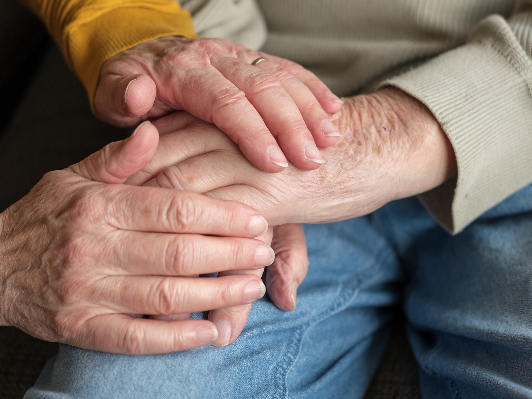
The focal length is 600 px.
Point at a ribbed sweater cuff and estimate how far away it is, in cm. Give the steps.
Location: (477, 129)
Edges: (465, 46), (490, 207)
Span in pixels = sqrt((490 - 465)^2 + (207 - 46)^2) = 163 px
Physical span: about 8.8 cm
Distance = focal length * physical span / span in pixels = 600 * 8.8 / 163 = 32.4 cm
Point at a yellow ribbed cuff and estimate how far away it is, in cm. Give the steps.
Location: (120, 37)
Edges: (70, 58), (186, 12)
Span in pixels = sqrt((186 - 70)^2 + (58 - 12)^2) = 125 px
Physical span: about 7.5 cm
Distance = focal length * physical span / span in pixels = 600 * 7.5 / 125 = 36.0 cm
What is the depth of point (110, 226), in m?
0.269
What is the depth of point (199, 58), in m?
0.317
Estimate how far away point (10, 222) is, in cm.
28.6
